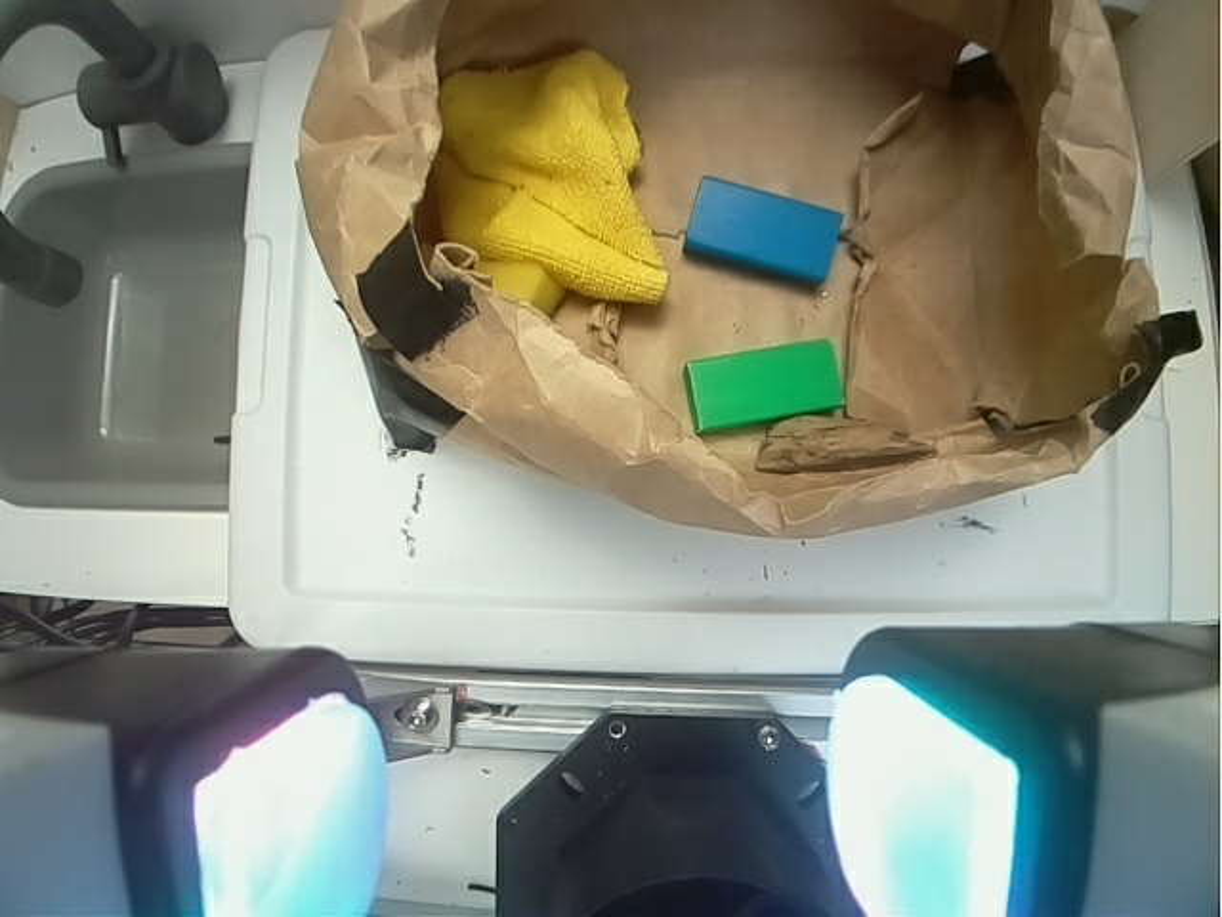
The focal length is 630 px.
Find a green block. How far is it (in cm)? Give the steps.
Location: (766, 384)
Endpoints: (690, 400), (839, 373)
Size in pixels = sqrt((839 - 690)**2 + (400 - 373)**2) = 151 px
Real size ~ 6.2 cm
Depth = focal length * real size / size in pixels = 630 * 6.2 / 151 = 25.9 cm
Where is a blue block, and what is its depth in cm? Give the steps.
Location: (766, 230)
Endpoints: (692, 213), (834, 251)
Size in pixels = sqrt((834 - 692)**2 + (251 - 213)**2) = 147 px
Real size ~ 6.0 cm
Depth = focal length * real size / size in pixels = 630 * 6.0 / 147 = 25.7 cm
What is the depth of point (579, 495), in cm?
26.9
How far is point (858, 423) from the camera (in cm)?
24.9
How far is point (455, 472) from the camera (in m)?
0.272
